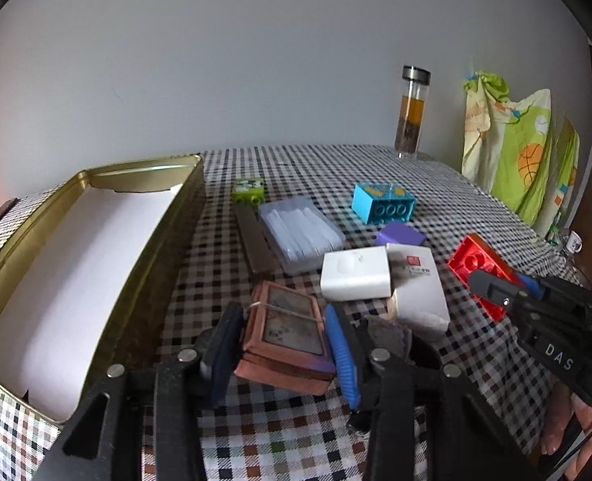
<question>Distance of the spot at (415, 227) from the lens, in cm? No need to be exact.</question>
<answer>26 centimetres.</answer>
<question>How far is the spot at (171, 290) from the spot at (82, 191), in cm? No need to be exact.</question>
<answer>24 centimetres.</answer>
<question>Does the spot at (423, 208) lie beyond 20 centimetres of the camera?</question>
<answer>Yes.</answer>
<question>Find which of the spot at (341, 374) and the spot at (82, 191) lies farther from the camera.</question>
<answer>The spot at (82, 191).</answer>
<question>Is the spot at (171, 290) or is the spot at (232, 106) the farther one from the camera?</question>
<answer>The spot at (232, 106).</answer>
<question>Tell me how far it is between the spot at (232, 106) and the spot at (423, 208). [cm] No need to be exact.</question>
<answer>37 centimetres.</answer>
<question>Work out how far the spot at (235, 165) is from the camera's viewpoint. [cm] No need to be exact.</question>
<answer>37 centimetres.</answer>
